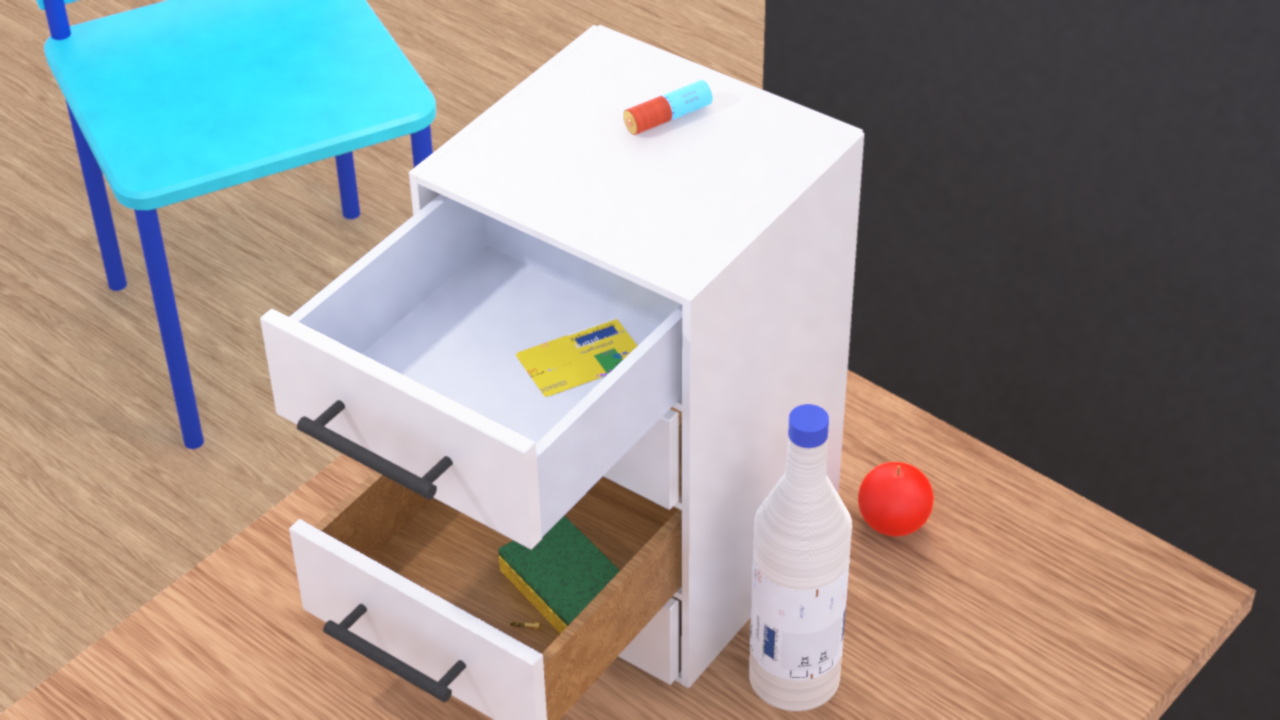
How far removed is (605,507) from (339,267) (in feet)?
5.43

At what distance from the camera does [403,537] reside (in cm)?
182.4

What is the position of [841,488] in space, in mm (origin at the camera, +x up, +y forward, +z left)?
(-117, 2018, -183)

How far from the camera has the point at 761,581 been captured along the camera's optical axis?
1750 millimetres

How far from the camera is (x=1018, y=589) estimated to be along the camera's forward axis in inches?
75.88

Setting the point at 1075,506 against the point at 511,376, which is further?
the point at 1075,506

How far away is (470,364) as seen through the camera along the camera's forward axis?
166.5 centimetres

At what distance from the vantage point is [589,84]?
175.0 cm

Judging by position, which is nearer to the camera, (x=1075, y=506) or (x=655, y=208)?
(x=655, y=208)

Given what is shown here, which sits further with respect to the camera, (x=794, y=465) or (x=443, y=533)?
(x=443, y=533)

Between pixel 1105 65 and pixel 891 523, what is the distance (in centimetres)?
47.8

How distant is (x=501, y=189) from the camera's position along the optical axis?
1.65 m

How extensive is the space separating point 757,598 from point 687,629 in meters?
0.07

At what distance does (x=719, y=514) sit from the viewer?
69.23 inches

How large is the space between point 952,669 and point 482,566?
405 millimetres

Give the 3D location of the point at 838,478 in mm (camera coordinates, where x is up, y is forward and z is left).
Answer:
(-104, 1953, -174)

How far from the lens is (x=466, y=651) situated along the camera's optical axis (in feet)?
5.42
